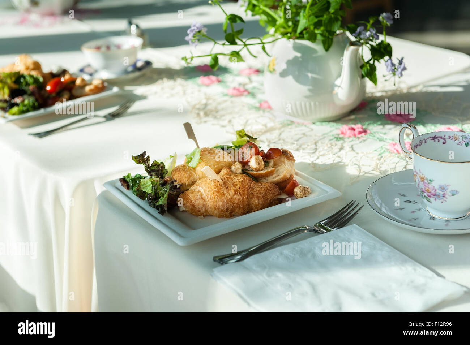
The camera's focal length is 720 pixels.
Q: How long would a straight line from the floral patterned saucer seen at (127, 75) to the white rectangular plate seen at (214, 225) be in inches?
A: 25 inches
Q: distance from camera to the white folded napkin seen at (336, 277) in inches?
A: 28 inches
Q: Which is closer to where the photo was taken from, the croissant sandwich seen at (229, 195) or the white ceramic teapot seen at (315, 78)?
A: the croissant sandwich
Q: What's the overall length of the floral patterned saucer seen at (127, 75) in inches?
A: 5 inches
